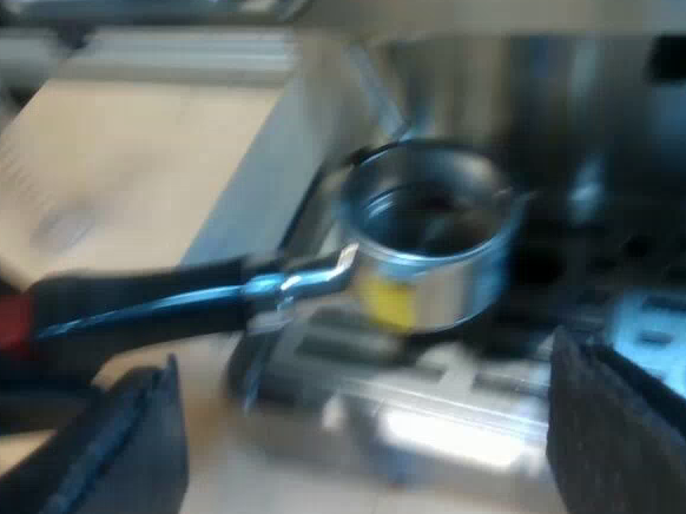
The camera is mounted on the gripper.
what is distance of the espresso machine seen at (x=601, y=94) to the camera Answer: 28.0 centimeters.
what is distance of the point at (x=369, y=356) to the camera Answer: 30.1 centimeters.
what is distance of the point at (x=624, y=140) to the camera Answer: 29.3 centimeters.
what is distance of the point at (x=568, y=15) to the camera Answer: 25.9 centimeters.
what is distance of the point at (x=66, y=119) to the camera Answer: 59.0 centimeters.
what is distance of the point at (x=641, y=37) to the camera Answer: 25.6 centimeters.
